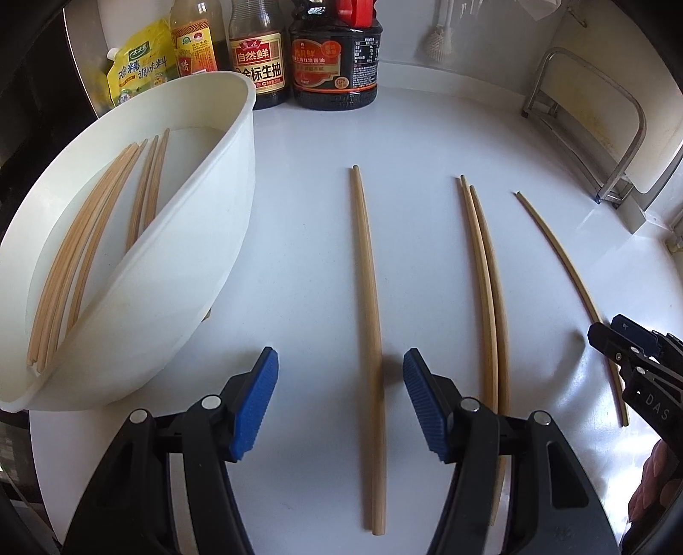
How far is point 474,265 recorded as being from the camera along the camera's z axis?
0.502 ft

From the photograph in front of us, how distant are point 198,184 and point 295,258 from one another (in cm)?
8.6

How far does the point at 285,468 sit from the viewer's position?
100 millimetres

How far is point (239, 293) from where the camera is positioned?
142mm

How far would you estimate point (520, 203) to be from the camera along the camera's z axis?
0.609ft

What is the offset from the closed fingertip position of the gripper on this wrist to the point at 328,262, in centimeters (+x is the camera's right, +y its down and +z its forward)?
(-0.7, -4.8, 2.1)

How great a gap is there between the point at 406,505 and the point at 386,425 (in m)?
0.046

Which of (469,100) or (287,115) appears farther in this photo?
(469,100)

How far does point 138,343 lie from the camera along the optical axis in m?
0.073

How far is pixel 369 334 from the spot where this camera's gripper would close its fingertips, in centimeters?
1.8

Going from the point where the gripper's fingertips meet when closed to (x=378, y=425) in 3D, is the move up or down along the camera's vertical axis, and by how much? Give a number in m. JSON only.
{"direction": "down", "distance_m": 0.031}

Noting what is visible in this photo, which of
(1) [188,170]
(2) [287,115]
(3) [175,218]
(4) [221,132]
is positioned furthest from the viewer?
(2) [287,115]

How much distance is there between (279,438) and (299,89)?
31.7cm

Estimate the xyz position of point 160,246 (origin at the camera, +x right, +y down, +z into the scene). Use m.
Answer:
(-0.054, -0.012, 0.065)

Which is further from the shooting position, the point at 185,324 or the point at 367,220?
the point at 367,220

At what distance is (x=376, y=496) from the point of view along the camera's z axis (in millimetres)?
94

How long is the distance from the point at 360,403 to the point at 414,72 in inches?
15.82

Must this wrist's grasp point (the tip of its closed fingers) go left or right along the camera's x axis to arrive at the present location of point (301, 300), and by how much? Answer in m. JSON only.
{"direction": "left", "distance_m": 0.021}

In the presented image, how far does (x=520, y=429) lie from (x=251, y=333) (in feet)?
0.425

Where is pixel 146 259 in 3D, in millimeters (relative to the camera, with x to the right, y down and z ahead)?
(-57, -8, 61)

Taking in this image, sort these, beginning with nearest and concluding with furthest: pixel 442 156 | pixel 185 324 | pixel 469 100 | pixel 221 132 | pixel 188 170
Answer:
pixel 185 324, pixel 188 170, pixel 221 132, pixel 442 156, pixel 469 100

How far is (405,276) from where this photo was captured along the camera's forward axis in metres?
0.148

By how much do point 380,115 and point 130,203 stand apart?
10.13 inches

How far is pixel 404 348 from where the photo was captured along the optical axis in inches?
5.08

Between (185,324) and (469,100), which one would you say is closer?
(185,324)

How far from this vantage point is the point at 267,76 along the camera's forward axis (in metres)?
0.212

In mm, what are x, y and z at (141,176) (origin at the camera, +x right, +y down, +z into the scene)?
(-170, -93, 161)
